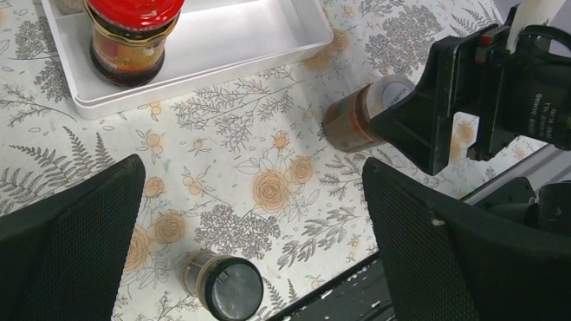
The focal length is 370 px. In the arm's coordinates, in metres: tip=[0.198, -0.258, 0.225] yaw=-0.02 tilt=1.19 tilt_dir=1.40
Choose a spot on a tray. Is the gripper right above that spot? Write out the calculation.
Tray: at (249, 29)
Spot straight below the gripper: (171, 200)
Gap right in the image ~ 0.071 m
Gap up in the image ~ 0.187 m
Image right, in the arm's axes = (cos(yaw), sin(yaw)) = (cos(-0.02), sin(-0.02)) = (1.000, -0.020)
Image up, in the arm's axes = (-sin(yaw), cos(yaw)) = (0.020, 1.000)
Move = gap right * image right + gap up * image up = 0.071 * (1.000, -0.020) + 0.187 * (0.020, 1.000) = (0.075, 0.186) m
New position = tip + move = (0.198, -0.258) + (0.075, 0.186) = (0.273, -0.072) m
Distance to move = sqrt(0.075**2 + 0.186**2) = 0.201 m
Lined up (within 0.02 m)? 0.201 >= 0.02, so no
